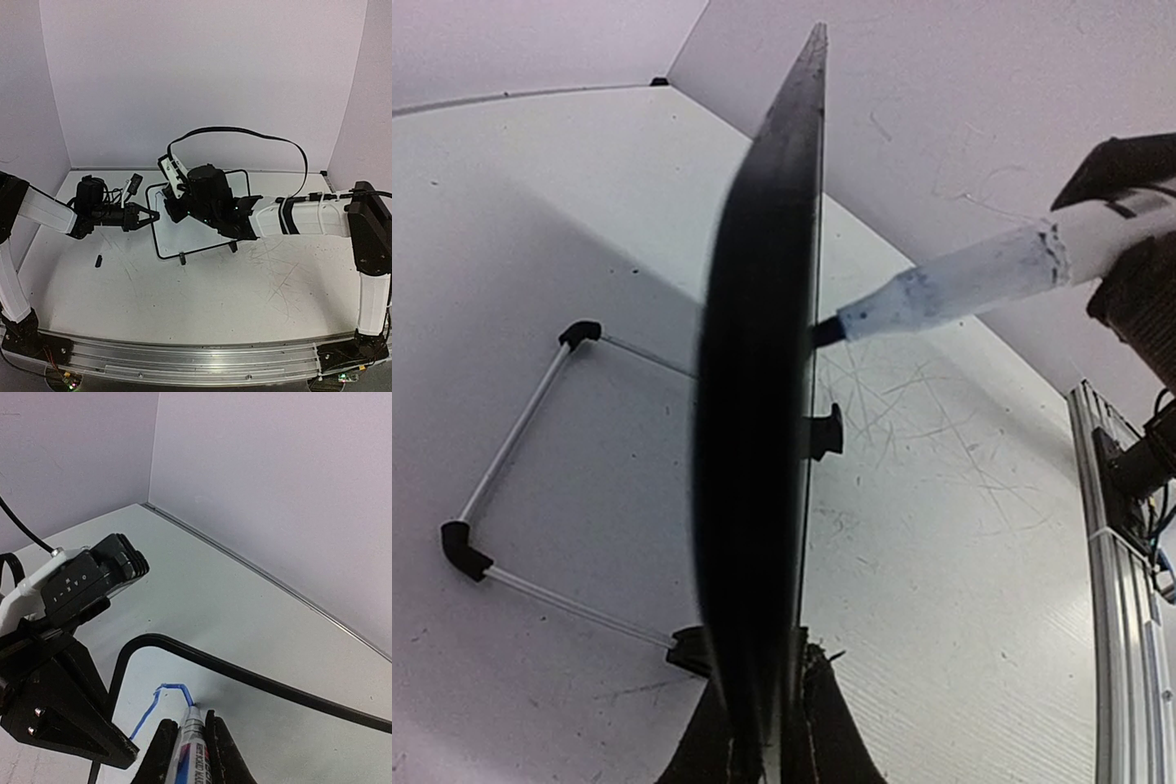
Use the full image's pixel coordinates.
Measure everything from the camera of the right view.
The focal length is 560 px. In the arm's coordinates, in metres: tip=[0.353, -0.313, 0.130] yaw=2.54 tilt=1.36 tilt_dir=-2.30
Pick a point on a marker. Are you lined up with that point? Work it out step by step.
Marker: at (1002, 266)
Where the gripper would land if lowered straight down: (603, 757)
Gap right in the image ≈ -0.012 m (as if seen from straight overhead; perspective puts the point's pixel right of the landing spot)
Gap up in the image ≈ 0.017 m
Image right, in the arm's axes = (cos(yaw), sin(yaw)) = (cos(2.54), sin(2.54)) = (-0.824, 0.566)
Image up, in the arm's axes = (-sin(yaw), cos(yaw)) = (-0.566, -0.824)
Move = gap right × image right + gap up × image up = -0.012 × (-0.824, 0.566) + 0.017 × (-0.566, -0.824) = (0.000, -0.021) m
Target = tip + move = (0.353, -0.313) + (0.000, -0.021) = (0.353, -0.334) m
Distance to move = √(0.000² + (-0.021)²) = 0.021 m
Lined up (within 0.02 m)? 0.021 ≥ 0.02, so no
